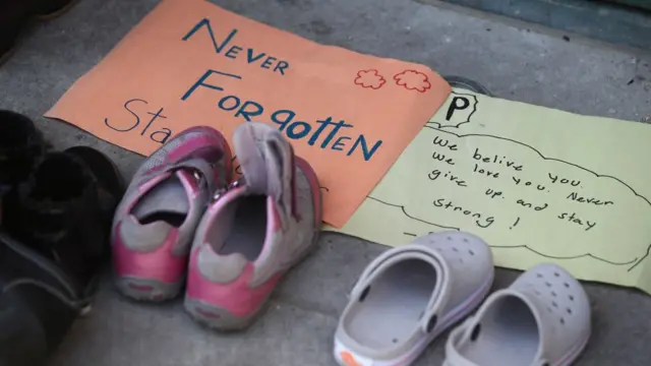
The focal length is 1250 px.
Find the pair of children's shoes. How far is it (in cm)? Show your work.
Pixel: (216, 224)
Opposite edges: (118, 287), (305, 163)
Apparent size = √((305 - 118)² + (287 - 163)²) = 224 px
Actual size ≈ 18.6 cm
Depth = focal length · actual size / apparent size = 1250 · 18.6 / 224 = 103.8 cm
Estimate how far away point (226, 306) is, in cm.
100.9
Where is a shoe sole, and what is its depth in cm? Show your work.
Pixel: (148, 289)
Opposite edges: (115, 285), (180, 291)
Apparent size = √((180 - 115)² + (291 - 285)²) = 65 px
Actual size ≈ 5.4 cm
Depth = focal length · actual size / apparent size = 1250 · 5.4 / 65 = 103.8 cm
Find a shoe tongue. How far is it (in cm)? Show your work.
Pixel: (262, 158)
Opposite edges: (250, 122), (277, 199)
Apparent size = √((277 - 250)² + (199 - 122)²) = 82 px
Actual size ≈ 6.7 cm
Depth = focal length · actual size / apparent size = 1250 · 6.7 / 82 = 102.1 cm
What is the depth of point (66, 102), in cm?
123.7
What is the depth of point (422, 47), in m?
1.32
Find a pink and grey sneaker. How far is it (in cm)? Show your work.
Pixel: (252, 230)
Opposite edges: (212, 327), (287, 142)
Apparent size = √((287 - 212)² + (327 - 142)²) = 200 px
Actual size ≈ 16.5 cm
Depth = focal length · actual size / apparent size = 1250 · 16.5 / 200 = 103.1 cm
